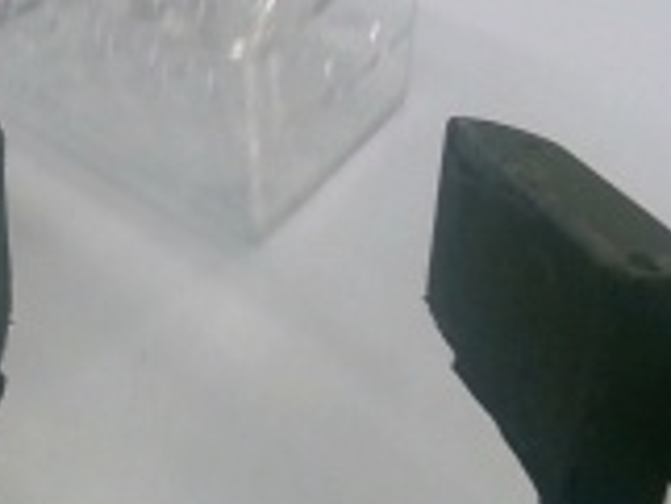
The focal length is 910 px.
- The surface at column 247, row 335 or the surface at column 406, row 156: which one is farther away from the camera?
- the surface at column 406, row 156
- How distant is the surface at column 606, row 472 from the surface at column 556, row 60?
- 26.6 cm
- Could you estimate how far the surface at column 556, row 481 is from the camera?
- 8.9 cm
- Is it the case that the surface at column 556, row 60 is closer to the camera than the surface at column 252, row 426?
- nope
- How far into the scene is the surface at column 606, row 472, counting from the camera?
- 8.8 cm
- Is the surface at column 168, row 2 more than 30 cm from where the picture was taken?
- nope
